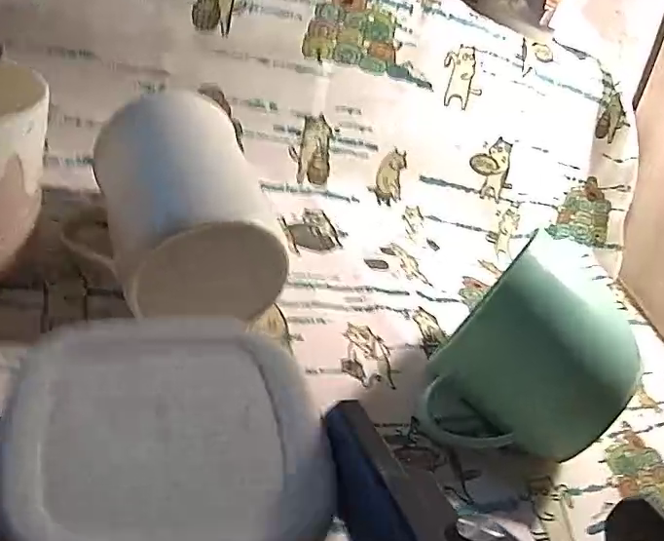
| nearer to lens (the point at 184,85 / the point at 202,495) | the point at 202,495 |
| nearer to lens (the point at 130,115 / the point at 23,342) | the point at 23,342 |
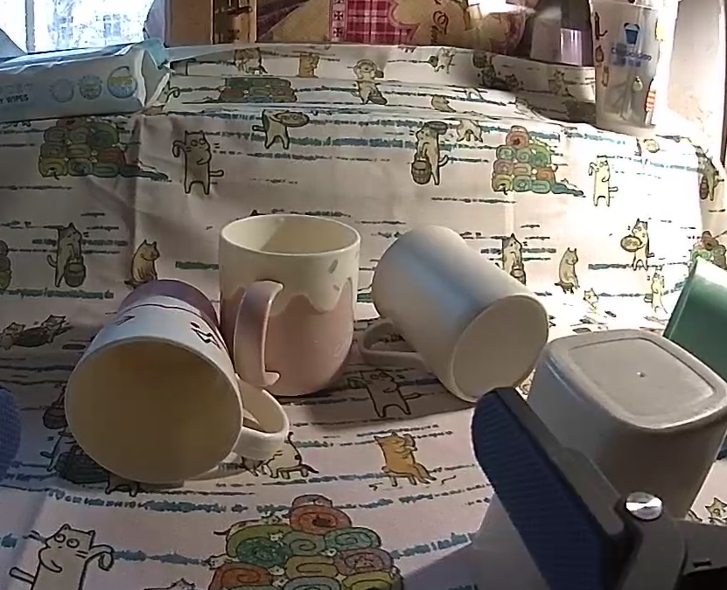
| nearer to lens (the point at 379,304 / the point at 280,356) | the point at 280,356 |
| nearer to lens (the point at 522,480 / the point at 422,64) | the point at 522,480 |
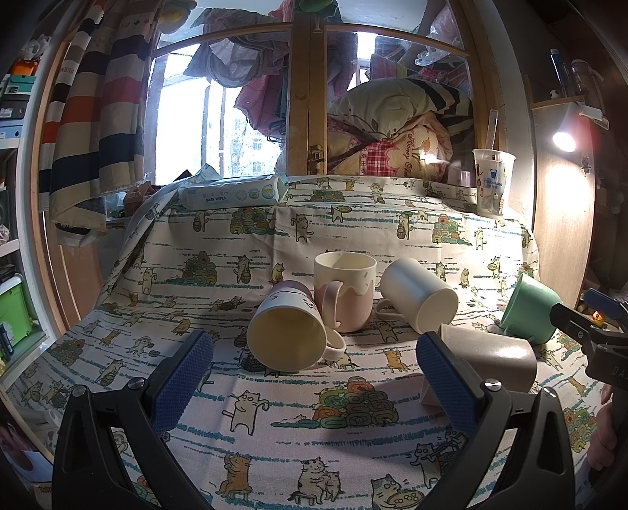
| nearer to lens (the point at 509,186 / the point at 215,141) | the point at 509,186 |
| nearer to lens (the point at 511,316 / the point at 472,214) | the point at 511,316 |
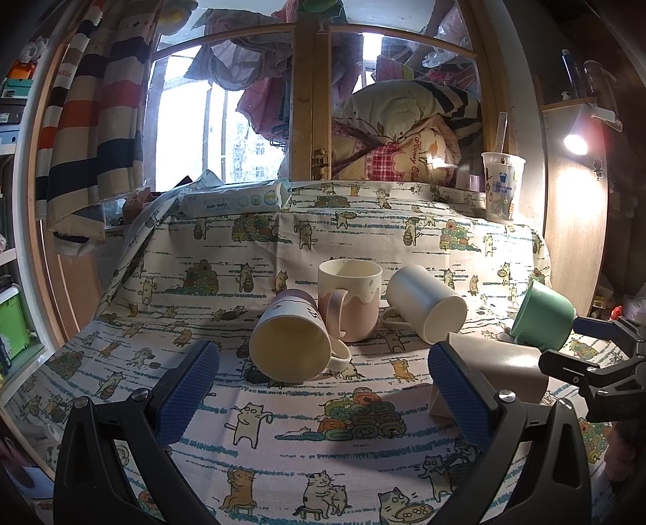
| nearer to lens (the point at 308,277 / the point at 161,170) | the point at 308,277 |
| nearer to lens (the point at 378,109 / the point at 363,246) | the point at 363,246 |
